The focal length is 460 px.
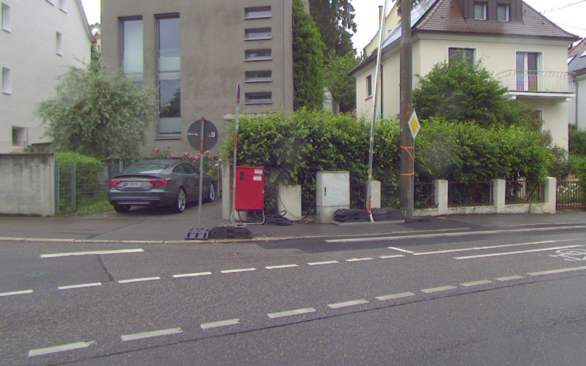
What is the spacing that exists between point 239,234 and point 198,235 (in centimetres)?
77

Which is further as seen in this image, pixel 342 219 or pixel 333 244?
pixel 342 219

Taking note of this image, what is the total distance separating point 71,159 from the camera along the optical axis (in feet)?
41.0

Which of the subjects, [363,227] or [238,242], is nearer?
[238,242]

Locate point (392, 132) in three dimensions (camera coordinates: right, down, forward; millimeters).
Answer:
(2773, -1350, 12970)

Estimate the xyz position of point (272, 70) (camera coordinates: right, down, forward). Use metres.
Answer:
(-0.81, -4.29, 18.23)

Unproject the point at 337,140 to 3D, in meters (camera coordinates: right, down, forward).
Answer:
(1.15, -1.04, 11.96)

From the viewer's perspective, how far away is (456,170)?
13945 mm

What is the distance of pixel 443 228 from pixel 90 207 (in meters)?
9.32

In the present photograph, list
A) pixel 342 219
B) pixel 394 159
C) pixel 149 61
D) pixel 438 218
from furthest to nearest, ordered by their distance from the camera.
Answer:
pixel 149 61 > pixel 394 159 > pixel 438 218 > pixel 342 219

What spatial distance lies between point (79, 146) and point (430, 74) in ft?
46.0

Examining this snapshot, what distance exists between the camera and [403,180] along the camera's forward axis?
12.5 meters

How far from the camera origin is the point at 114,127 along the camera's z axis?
47.9 feet

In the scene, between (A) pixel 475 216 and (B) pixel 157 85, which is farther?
(B) pixel 157 85

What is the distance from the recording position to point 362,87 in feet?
103

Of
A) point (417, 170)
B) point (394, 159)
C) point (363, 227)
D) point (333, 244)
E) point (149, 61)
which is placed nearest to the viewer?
point (333, 244)

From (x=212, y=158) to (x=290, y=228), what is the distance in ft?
22.6

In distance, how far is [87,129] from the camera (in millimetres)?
15065

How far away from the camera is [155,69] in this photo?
759 inches

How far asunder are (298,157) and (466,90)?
10052 millimetres

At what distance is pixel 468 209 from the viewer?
1404cm

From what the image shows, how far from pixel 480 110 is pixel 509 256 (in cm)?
1168

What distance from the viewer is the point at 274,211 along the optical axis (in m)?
11.1
